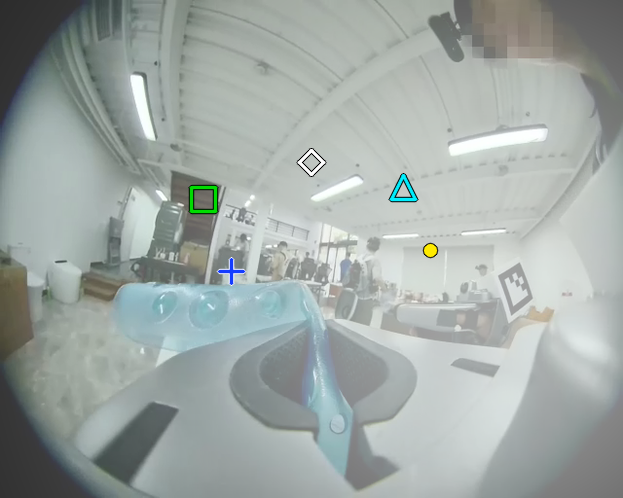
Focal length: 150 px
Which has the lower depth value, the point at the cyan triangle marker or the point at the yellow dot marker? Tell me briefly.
That would be the point at the cyan triangle marker.

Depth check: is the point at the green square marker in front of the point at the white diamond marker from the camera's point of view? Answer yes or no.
no

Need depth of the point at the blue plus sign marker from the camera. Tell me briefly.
It's about 8.6 ft away.

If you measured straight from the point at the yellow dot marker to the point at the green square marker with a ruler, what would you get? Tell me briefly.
~24.4 ft

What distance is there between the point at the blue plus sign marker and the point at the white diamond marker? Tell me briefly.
Roughly 8.2 ft.

